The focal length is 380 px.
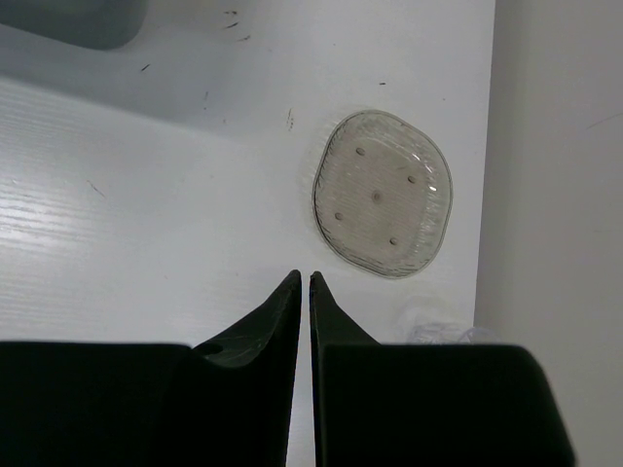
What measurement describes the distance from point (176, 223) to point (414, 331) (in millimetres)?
239

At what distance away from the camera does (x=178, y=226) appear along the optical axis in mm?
284

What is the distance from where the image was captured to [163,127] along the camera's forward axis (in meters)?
0.283

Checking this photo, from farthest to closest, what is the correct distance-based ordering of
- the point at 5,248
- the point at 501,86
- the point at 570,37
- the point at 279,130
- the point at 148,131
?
the point at 501,86 → the point at 570,37 → the point at 279,130 → the point at 148,131 → the point at 5,248

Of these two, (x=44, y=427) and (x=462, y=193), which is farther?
(x=462, y=193)

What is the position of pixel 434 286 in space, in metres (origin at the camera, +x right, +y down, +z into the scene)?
(0.115, 0.056, 0.383)

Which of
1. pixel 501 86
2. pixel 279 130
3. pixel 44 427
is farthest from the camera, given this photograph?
pixel 501 86

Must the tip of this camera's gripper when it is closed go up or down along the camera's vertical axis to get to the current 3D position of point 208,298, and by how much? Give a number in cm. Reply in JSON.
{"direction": "down", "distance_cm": 3.2}

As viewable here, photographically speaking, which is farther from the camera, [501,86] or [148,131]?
[501,86]

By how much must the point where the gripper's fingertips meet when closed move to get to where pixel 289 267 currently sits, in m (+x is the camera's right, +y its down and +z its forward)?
(-0.020, 0.011, 0.170)

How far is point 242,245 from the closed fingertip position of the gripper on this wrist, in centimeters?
16.4

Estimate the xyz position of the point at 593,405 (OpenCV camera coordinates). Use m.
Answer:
(0.228, 0.146, 0.316)

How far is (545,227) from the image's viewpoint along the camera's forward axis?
38.0cm

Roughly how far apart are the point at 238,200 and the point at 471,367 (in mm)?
284

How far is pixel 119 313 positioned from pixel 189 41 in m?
0.211

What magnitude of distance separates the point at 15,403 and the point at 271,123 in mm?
307

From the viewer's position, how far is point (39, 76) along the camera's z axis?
252 millimetres

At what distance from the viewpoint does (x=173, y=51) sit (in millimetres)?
289

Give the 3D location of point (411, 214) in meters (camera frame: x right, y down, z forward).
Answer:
(0.089, -0.016, 0.375)

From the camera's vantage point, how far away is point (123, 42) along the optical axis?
0.272 metres

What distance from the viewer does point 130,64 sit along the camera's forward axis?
0.276 meters

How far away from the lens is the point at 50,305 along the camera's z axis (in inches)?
9.73

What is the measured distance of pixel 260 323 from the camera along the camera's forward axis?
0.093 metres

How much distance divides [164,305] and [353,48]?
11.07 inches

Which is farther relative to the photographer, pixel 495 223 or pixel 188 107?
pixel 495 223

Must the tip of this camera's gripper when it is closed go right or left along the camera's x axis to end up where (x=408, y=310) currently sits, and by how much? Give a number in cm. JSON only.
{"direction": "right", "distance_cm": 9.1}

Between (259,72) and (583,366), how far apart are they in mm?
375
